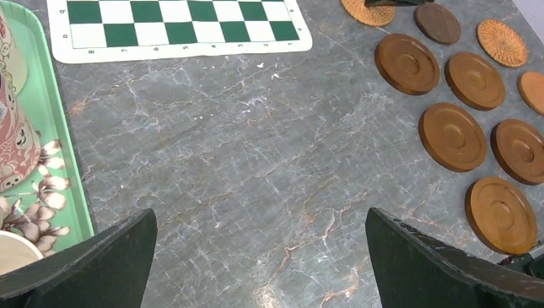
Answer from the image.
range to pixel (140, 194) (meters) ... 0.376
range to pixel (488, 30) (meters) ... 0.684
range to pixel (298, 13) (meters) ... 0.558
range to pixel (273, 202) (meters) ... 0.416
